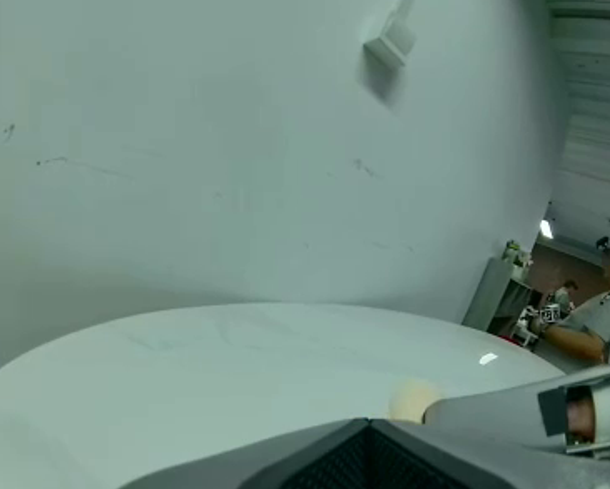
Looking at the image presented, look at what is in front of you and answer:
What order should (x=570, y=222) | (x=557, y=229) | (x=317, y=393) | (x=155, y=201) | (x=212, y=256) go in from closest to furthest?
(x=317, y=393) → (x=155, y=201) → (x=212, y=256) → (x=570, y=222) → (x=557, y=229)

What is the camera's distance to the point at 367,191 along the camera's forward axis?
551mm

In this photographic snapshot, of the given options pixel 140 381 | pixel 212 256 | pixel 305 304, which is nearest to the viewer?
pixel 140 381

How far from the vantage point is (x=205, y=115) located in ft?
1.213

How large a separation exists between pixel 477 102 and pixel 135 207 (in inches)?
36.37

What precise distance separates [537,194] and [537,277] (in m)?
2.960

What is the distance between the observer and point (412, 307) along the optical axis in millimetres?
764

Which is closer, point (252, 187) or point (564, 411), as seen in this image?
point (564, 411)

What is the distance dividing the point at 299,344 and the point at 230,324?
108 millimetres

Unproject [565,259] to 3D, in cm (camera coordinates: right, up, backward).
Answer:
(405.2, -2.8, -267.3)

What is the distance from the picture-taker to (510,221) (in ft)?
3.411

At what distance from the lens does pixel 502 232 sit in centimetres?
102.0

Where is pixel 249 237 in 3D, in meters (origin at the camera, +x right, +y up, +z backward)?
(-0.097, 0.013, -0.450)

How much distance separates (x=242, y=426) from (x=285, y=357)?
132 millimetres

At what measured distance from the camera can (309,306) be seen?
0.530 meters

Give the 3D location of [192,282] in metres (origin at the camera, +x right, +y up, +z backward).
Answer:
(-0.190, -0.059, -0.418)

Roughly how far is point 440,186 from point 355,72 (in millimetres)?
402

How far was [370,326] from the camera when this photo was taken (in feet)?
1.649

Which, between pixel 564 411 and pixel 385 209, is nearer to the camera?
pixel 564 411

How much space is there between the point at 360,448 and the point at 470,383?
1.325ft

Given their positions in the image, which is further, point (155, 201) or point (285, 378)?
point (155, 201)

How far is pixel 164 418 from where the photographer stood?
18.1 centimetres

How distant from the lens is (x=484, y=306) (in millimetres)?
978
